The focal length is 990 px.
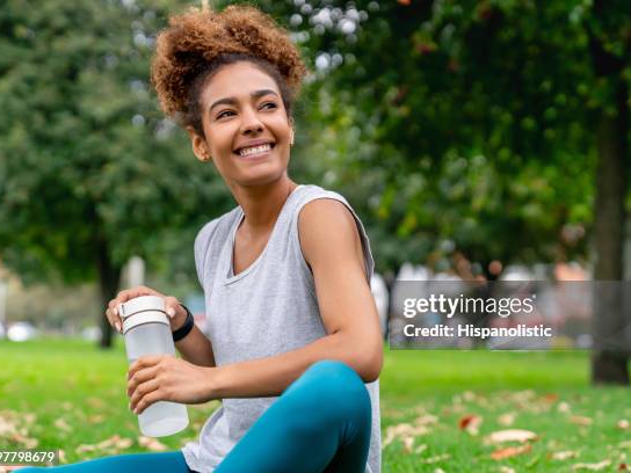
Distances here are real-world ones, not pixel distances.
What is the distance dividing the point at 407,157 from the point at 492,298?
201 centimetres

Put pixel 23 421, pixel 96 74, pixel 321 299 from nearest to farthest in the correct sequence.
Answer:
pixel 321 299
pixel 23 421
pixel 96 74

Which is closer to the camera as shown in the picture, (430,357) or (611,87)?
(611,87)

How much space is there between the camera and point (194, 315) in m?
2.79

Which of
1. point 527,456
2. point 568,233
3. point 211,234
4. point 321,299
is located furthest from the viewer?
point 568,233

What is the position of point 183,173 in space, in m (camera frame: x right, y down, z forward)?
(-2.97, -1.43, 22.30)

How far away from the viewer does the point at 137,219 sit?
21041 millimetres

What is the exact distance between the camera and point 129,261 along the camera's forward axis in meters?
27.7

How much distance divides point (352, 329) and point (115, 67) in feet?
70.2

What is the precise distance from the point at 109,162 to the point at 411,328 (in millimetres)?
14312

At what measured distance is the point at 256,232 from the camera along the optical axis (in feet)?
8.28

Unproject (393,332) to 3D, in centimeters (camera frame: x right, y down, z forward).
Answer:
(70, 85, 879)

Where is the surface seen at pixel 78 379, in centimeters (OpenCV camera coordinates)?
(-271, 164, 1128)

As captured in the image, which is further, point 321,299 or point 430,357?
point 430,357

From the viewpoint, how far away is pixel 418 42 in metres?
10.1

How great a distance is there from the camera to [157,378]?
2035 mm

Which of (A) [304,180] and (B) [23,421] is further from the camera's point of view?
(A) [304,180]

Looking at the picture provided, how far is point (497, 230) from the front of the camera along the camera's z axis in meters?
28.1

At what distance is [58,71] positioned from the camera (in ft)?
71.2

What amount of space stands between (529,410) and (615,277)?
3656 millimetres

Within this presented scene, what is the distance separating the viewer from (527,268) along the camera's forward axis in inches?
1274

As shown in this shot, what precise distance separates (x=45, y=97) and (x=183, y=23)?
19666 mm

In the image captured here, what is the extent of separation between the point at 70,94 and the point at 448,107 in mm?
13008
